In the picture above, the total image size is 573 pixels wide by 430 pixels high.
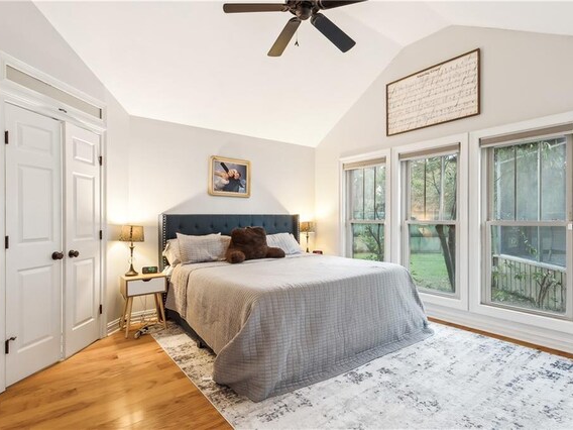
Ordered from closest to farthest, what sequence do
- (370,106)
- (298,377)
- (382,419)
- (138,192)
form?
(382,419)
(298,377)
(138,192)
(370,106)

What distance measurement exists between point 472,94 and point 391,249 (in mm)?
2138

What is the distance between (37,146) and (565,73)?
4.67 meters

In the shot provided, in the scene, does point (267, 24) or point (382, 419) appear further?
point (267, 24)

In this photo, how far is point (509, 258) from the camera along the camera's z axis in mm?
3416

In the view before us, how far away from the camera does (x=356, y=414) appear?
196 centimetres

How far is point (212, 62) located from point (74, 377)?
327 centimetres

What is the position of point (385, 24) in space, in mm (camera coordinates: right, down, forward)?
(1190, -2273, 3724)

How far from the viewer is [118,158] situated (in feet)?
11.9

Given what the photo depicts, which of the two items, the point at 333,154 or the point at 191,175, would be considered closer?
the point at 191,175

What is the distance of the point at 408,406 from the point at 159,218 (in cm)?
335

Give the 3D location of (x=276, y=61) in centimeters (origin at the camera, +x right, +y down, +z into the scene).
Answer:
(-11, -186, 379)

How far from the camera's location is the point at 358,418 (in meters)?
1.92

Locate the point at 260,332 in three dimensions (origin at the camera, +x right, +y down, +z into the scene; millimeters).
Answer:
(-178, 823, 2208)

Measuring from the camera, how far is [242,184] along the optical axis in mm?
4790

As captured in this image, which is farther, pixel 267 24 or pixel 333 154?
pixel 333 154

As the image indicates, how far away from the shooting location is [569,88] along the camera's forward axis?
9.28 ft

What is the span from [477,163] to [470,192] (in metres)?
0.34

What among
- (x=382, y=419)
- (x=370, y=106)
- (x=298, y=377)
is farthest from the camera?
(x=370, y=106)

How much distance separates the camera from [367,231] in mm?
4928

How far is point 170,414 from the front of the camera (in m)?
1.99

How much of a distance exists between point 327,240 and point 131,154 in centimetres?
326

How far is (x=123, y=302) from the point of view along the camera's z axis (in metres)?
3.70
